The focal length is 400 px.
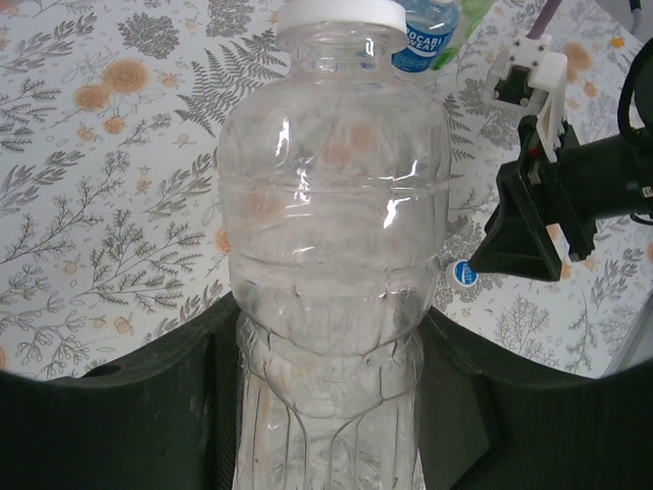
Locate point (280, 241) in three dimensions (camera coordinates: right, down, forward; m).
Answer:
(-0.009, -0.001, 0.087)

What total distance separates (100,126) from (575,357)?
21.35 inches

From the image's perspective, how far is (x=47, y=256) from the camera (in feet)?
1.125

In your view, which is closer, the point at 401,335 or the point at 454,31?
the point at 401,335

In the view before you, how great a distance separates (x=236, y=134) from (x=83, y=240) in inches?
12.81

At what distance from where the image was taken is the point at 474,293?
418mm

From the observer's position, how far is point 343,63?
0.287 feet

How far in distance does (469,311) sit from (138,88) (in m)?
0.411

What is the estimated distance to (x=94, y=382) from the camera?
0.064m

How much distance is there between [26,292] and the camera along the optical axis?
0.332 meters

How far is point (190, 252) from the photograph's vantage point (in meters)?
0.370

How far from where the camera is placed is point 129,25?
0.425 meters

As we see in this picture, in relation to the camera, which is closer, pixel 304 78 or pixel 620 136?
pixel 304 78

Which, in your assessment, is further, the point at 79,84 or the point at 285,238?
the point at 79,84

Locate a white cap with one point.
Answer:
(342, 13)

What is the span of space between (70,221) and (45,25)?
0.217 metres

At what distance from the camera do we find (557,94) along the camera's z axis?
26.6cm

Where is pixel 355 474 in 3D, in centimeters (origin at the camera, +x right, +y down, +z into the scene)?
(0.8, 5.3, 9.3)
